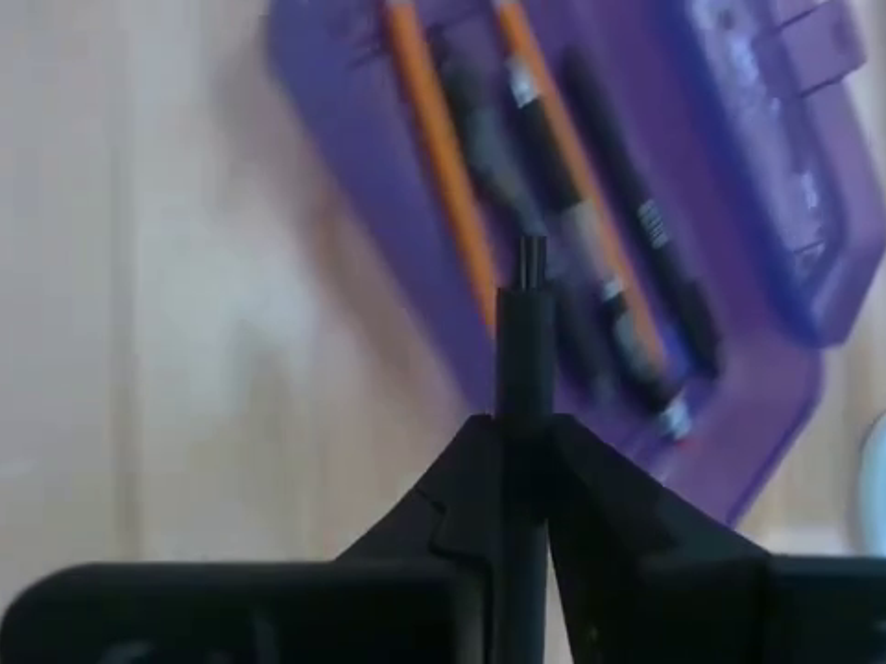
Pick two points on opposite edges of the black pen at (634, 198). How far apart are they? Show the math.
Real size ≈ 14.1 cm
Endpoints: (565, 57), (719, 370)
Apparent size = sqrt((719 - 565)^2 + (370 - 57)^2) = 349 px
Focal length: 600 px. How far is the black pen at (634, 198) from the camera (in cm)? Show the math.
Distance = focal length * real size / apparent size = 600 * 14.1 / 349 = 24.2 cm
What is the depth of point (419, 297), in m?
0.176
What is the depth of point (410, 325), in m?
0.185
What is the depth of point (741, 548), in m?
0.061
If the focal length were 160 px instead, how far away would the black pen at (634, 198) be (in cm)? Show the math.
Distance = focal length * real size / apparent size = 160 * 14.1 / 349 = 6.5 cm
